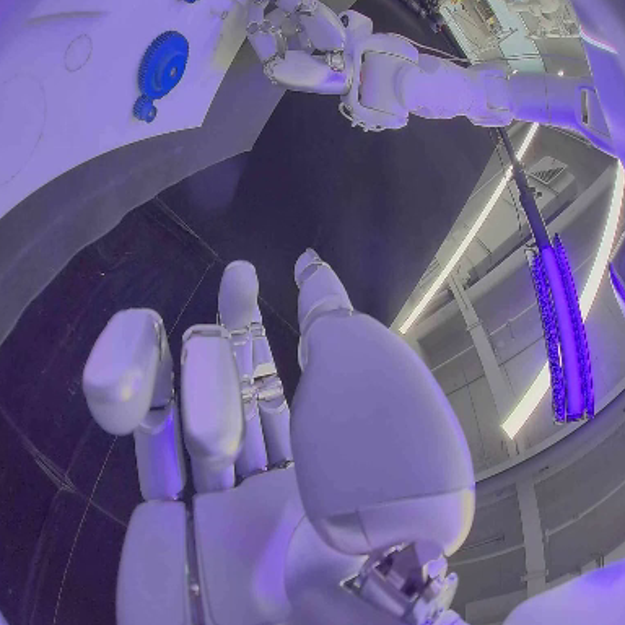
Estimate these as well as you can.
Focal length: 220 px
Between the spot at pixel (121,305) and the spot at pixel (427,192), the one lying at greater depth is the spot at pixel (427,192).
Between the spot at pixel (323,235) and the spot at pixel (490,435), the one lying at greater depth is the spot at pixel (490,435).
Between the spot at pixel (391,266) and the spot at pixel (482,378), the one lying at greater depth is the spot at pixel (482,378).
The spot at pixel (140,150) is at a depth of 0.209 m.
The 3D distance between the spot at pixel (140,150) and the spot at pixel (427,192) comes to 1.399 m.
